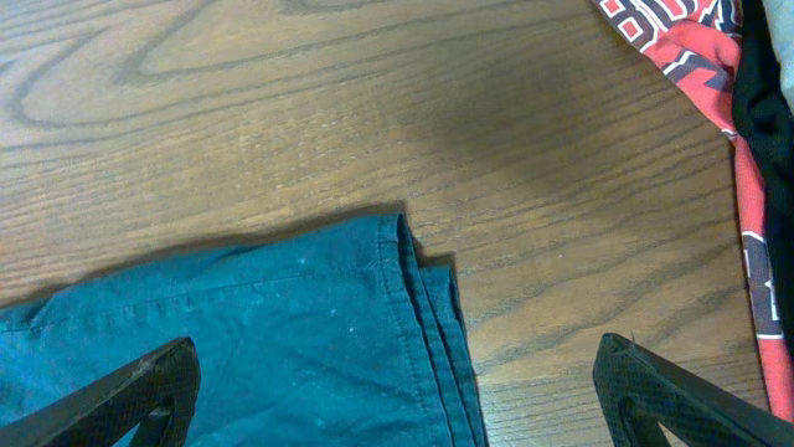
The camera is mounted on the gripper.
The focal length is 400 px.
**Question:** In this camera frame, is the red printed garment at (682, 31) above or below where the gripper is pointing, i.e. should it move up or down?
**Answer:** Move up in the image.

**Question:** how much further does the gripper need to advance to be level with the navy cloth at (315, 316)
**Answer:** Around 0.123 m forward.

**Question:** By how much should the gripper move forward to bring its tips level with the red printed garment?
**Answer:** The red printed garment: 0.147 m.

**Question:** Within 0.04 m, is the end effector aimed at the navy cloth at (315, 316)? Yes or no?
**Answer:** no

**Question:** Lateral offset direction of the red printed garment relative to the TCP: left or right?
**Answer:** Confirmed: right.

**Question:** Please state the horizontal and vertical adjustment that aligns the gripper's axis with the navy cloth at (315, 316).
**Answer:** You'd move 0.047 m left and 0.080 m down.

